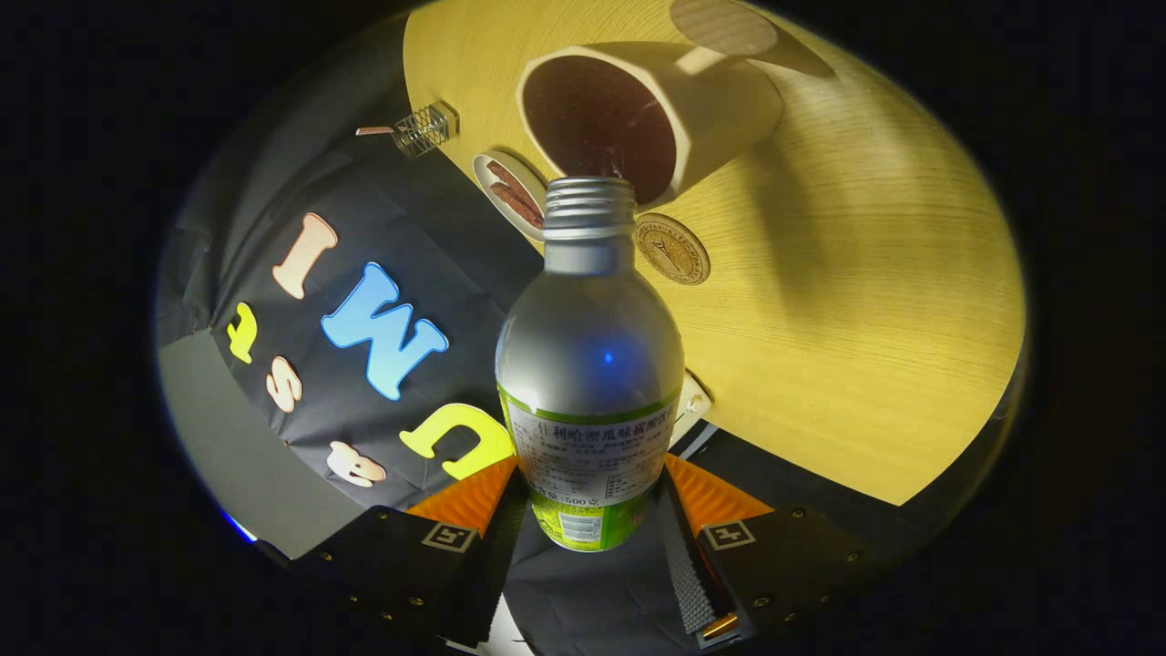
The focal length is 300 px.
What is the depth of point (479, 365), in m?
0.74
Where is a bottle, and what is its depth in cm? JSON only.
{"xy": [588, 358], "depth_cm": 7.7}
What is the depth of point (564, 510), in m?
0.11
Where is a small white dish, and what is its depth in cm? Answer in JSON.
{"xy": [512, 165], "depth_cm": 33.5}
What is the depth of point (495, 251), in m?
0.69
